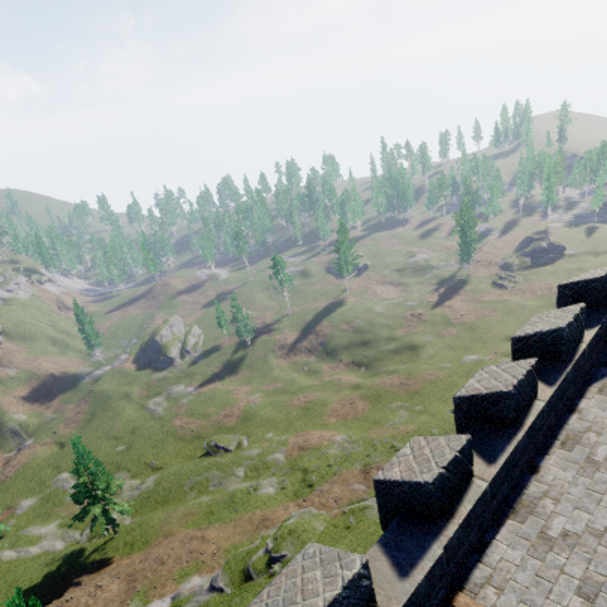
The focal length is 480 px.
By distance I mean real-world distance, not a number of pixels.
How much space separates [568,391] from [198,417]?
197 ft

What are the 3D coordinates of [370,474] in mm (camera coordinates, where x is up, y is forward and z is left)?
(-15684, 42064, -6096)

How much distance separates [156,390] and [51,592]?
137 ft

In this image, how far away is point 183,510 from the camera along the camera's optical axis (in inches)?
1669

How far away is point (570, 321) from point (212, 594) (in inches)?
1097

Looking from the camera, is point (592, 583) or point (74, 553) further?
point (74, 553)

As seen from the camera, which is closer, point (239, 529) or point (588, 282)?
point (588, 282)

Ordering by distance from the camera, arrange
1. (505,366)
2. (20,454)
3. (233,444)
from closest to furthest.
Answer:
(505,366) → (233,444) → (20,454)

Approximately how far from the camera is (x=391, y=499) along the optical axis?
26.3 ft

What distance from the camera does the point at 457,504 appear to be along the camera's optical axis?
307 inches

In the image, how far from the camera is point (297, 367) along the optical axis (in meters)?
79.1

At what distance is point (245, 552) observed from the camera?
30515mm

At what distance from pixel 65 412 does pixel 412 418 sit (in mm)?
54712

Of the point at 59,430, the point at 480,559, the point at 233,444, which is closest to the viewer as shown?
the point at 480,559

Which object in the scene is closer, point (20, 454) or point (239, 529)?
point (239, 529)

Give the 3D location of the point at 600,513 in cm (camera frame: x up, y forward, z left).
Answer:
(-380, 824, -531)

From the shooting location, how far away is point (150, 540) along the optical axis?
128 feet

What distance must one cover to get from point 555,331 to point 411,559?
647 cm

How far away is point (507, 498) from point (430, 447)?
215cm

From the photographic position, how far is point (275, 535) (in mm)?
30308

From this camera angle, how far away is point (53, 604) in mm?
32847

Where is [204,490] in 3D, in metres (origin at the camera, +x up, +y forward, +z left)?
(-19.23, 47.09, 10.00)

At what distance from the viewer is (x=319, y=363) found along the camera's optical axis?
79.1m
